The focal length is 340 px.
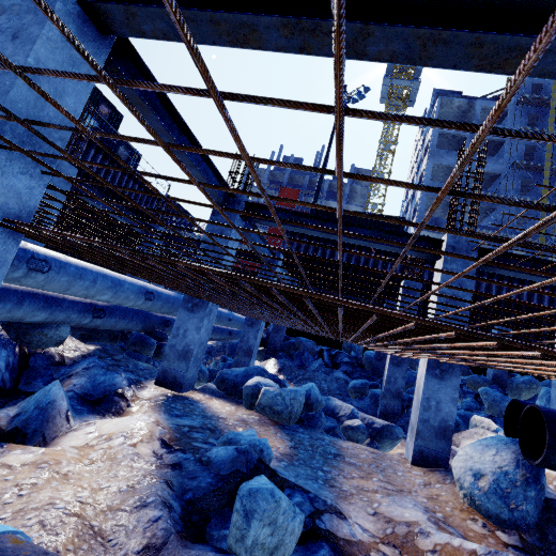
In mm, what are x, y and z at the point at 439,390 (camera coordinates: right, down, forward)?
(2916, 1988, 6183)

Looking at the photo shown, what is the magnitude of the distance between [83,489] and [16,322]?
15.9 feet

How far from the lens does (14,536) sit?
47.7 inches

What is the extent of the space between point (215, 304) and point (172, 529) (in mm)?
5081

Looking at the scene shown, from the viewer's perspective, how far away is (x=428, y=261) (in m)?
18.7

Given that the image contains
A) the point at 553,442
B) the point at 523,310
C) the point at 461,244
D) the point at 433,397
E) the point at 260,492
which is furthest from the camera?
the point at 523,310

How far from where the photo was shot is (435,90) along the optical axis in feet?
151

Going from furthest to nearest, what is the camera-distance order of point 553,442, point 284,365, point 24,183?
point 284,365 → point 553,442 → point 24,183

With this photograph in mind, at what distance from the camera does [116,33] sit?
3.11 meters

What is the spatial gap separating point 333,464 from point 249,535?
2.98 meters

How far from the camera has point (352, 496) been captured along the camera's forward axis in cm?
416

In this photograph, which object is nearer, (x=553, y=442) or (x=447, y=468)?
(x=553, y=442)

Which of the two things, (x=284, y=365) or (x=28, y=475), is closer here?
(x=28, y=475)

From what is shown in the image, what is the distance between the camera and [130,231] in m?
4.48

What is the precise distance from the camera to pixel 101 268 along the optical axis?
23.4 feet

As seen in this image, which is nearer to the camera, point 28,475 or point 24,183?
point 24,183

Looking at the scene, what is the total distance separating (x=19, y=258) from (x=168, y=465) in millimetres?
3752

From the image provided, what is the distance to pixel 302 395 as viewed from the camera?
6.90 m

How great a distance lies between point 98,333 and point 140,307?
1909 mm

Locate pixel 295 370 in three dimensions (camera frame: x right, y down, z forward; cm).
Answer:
(80, 387, 1496)

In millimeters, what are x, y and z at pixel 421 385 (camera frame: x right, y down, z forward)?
(2661, 1943, 6355)

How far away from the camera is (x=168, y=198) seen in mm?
2733

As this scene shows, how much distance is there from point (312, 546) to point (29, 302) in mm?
5925
